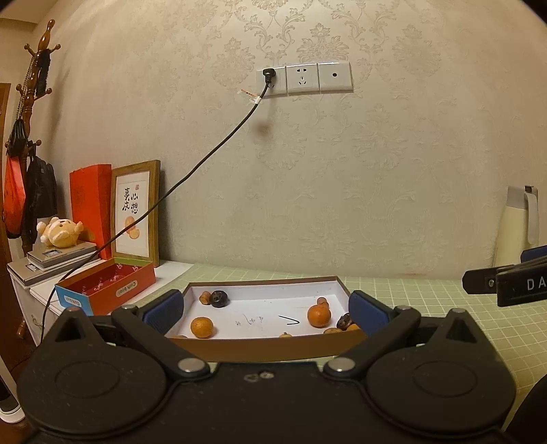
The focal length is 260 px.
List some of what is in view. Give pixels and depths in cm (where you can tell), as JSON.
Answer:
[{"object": "black cable", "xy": [214, 150]}, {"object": "shallow brown cardboard box", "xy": [267, 347], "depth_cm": 33.9}]

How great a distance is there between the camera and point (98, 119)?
0.857m

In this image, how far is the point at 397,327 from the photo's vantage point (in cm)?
7.8

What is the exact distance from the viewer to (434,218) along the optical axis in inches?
22.12

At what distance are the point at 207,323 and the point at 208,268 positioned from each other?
33.5cm

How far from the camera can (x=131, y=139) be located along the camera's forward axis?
0.811 metres

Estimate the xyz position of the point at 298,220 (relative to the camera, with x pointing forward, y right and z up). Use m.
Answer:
(0.681, 0.079, 0.027)

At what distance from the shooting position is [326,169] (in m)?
0.629

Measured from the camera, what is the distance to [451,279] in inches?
22.43

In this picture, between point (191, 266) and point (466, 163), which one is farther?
point (191, 266)

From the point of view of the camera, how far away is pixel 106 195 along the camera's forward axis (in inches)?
32.41

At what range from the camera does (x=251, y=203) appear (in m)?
0.714

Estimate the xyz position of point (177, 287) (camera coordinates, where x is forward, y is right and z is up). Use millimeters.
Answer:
(600, -228, -141)

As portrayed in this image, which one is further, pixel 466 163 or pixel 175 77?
pixel 175 77

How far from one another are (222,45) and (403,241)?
788 mm

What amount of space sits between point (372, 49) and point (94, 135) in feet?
3.666

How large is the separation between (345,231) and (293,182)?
0.187m

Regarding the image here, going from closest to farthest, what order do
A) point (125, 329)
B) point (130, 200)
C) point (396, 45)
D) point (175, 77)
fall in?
point (125, 329) → point (396, 45) → point (175, 77) → point (130, 200)
